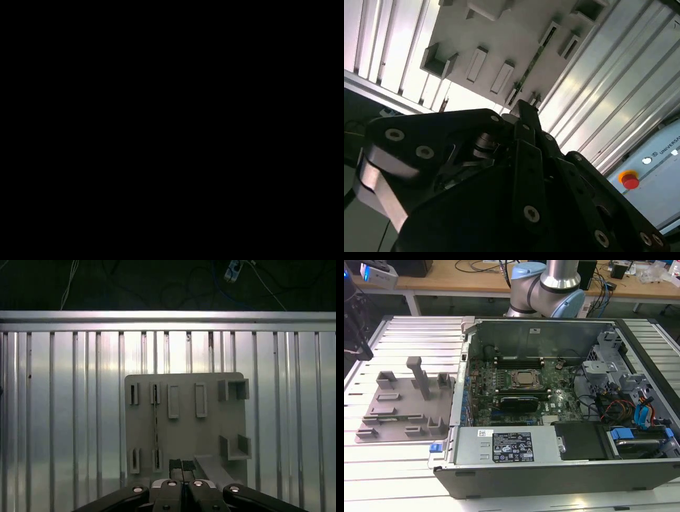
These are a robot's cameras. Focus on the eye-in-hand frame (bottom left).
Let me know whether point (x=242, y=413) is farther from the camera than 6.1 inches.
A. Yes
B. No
A. Yes

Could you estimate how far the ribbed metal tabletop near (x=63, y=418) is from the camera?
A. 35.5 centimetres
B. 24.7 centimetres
A. 35.5 centimetres

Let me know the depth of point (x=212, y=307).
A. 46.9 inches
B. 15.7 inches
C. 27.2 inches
A. 46.9 inches

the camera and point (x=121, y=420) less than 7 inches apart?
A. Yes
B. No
B. No

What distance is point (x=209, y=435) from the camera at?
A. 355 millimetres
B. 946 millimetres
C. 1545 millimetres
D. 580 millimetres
A. 355 millimetres

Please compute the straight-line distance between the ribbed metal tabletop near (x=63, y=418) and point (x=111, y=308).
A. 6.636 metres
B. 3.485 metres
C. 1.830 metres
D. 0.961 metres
D. 0.961 metres

